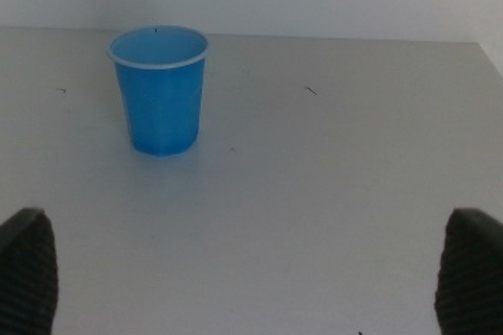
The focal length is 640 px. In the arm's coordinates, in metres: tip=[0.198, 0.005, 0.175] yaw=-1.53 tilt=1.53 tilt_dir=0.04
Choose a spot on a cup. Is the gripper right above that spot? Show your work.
Cup: at (158, 91)
Going straight down, the gripper lands: below the picture
Offset right in the picture ≈ -0.047 m
Offset up in the picture ≈ 0.283 m
Picture right, in the arm's axes = (cos(yaw), sin(yaw)) = (cos(-1.53), sin(-1.53)) = (0.041, -0.999)
Picture up, in the arm's axes = (-sin(yaw), cos(yaw)) = (0.999, 0.041)
Move = offset right × picture right + offset up × picture up = -0.047 × (0.041, -0.999) + 0.283 × (0.999, 0.041) = (0.281, 0.059) m
Target = tip + move = (0.198, 0.005) + (0.281, 0.059) = (0.479, 0.064) m
Distance to move = √(0.281² + 0.059²) = 0.287 m
Lined up (within 0.02 m)? 0.287 ≥ 0.02, so no
